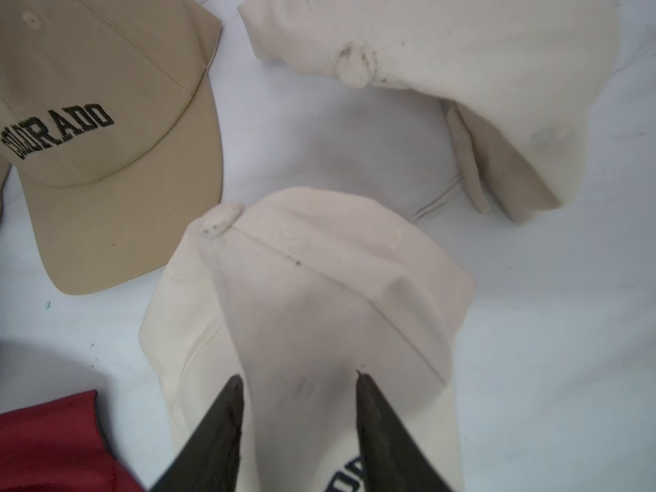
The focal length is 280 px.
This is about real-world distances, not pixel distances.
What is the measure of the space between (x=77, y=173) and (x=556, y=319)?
0.31 metres

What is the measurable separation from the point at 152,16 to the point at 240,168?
106 mm

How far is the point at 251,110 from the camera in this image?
0.20 meters

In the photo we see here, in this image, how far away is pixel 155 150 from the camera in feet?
0.59

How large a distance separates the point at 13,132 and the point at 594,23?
0.28 m

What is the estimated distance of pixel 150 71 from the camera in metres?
0.17

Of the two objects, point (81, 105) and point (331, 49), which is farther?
point (81, 105)

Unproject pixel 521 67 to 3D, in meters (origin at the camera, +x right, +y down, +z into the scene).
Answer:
(0.062, -0.054, 0.094)

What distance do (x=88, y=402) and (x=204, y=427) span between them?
0.535 ft

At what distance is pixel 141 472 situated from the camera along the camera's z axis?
0.17 m

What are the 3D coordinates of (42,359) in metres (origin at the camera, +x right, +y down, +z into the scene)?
(-0.212, 0.079, 0.185)

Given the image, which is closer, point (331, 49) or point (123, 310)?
point (331, 49)

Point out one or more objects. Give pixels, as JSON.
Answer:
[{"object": "cream cap", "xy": [318, 289]}]

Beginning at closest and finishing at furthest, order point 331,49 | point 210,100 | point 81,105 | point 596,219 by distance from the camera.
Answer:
point 331,49
point 81,105
point 596,219
point 210,100

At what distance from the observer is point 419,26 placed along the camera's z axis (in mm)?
89

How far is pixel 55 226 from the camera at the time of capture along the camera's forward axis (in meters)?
0.18

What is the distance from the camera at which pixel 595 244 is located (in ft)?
0.56

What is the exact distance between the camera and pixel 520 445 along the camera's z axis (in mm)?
161
